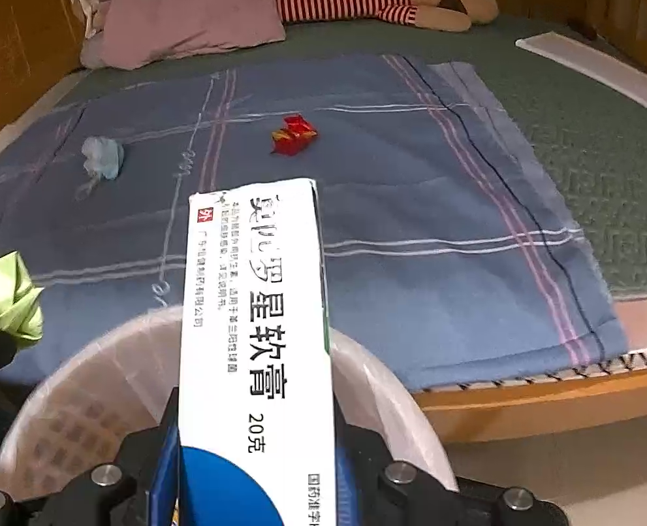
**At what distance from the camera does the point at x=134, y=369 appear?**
24.5 cm from the camera.

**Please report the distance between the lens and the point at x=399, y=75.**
Looks like 69.2 cm.

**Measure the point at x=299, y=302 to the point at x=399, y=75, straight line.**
Around 70.8 cm.

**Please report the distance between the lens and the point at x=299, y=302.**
Its depth is about 10.4 cm.

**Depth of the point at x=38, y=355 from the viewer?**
31.2 cm or so.

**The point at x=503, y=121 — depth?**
That's 56.5 cm.

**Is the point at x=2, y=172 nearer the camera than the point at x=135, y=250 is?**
No

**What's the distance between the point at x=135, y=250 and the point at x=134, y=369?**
Around 19.0 cm.

